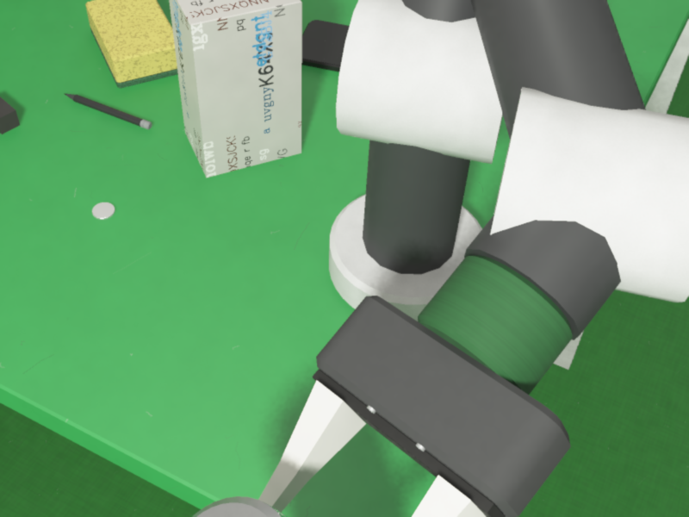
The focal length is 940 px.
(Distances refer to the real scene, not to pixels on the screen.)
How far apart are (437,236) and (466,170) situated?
5.9 cm

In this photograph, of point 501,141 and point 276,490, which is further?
point 501,141

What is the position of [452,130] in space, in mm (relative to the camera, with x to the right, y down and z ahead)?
(68, -81, 589)

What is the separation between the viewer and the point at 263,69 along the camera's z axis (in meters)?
0.769

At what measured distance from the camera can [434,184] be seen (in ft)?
2.126

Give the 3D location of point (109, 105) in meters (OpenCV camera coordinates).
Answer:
(-0.224, -0.146, 0.891)

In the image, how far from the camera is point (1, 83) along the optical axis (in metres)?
0.907

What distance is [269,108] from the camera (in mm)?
801

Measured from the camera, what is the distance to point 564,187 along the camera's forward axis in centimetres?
45.8

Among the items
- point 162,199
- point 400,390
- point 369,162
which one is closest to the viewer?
point 400,390

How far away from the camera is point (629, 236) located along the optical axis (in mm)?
458

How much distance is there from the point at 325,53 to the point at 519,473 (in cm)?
60.7

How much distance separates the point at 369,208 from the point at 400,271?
5.6 cm

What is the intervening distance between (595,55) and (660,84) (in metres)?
0.800

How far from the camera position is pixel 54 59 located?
3.068ft

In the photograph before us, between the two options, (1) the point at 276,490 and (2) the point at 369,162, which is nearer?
(1) the point at 276,490

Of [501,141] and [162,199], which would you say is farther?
[501,141]

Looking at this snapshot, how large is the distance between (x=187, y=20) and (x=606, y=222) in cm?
39.5

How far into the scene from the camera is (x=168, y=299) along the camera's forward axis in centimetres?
74.0

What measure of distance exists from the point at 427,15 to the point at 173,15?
0.868ft

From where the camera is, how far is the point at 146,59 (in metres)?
0.897

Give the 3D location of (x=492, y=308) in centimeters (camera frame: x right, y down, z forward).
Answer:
(7.2, 2.4, 45.4)

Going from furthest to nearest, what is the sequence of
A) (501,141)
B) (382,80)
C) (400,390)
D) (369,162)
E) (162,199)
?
(501,141), (162,199), (369,162), (382,80), (400,390)
